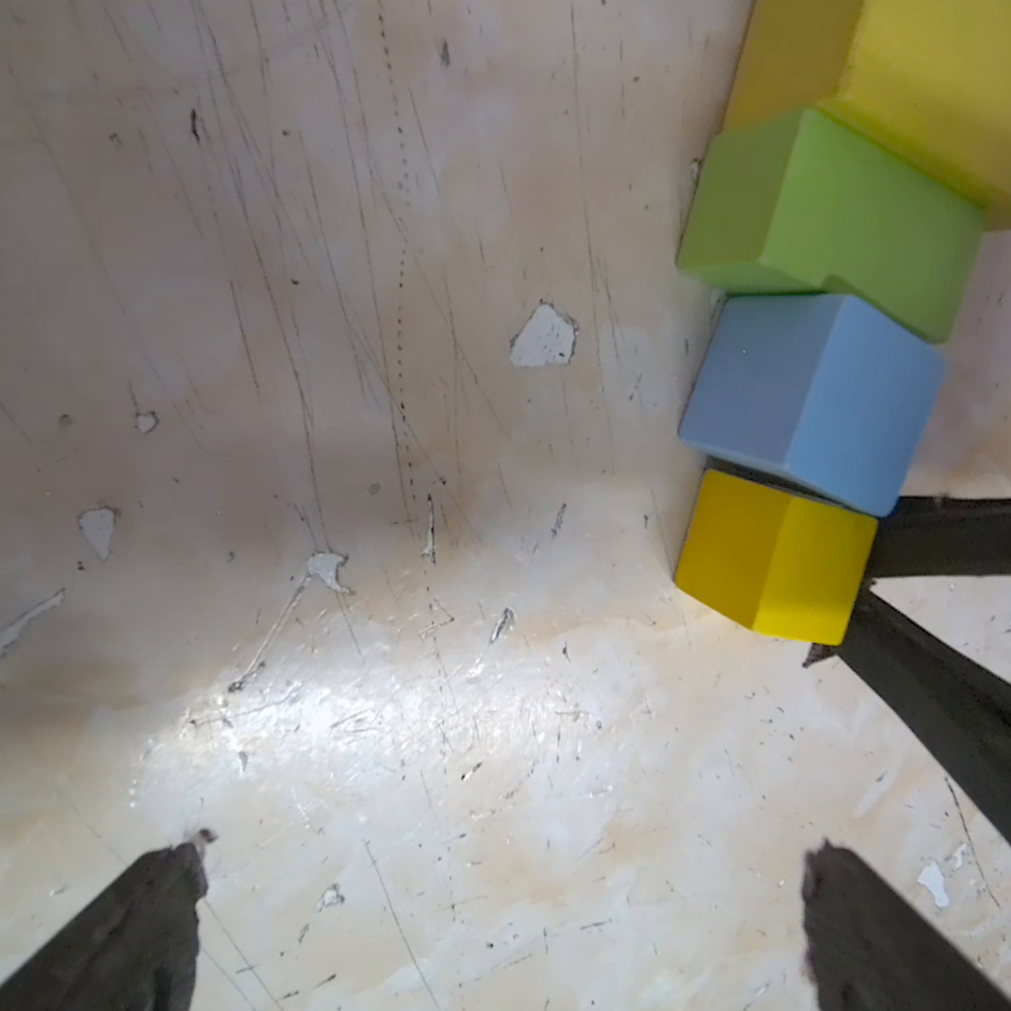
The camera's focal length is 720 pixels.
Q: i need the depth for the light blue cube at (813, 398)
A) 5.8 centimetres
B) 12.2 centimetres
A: B
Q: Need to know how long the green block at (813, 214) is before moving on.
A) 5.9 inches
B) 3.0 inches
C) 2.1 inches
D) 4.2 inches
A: C
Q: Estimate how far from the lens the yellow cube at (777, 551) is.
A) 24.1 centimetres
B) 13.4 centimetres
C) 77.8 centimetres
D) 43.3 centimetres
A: B
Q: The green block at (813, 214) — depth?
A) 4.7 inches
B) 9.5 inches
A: A
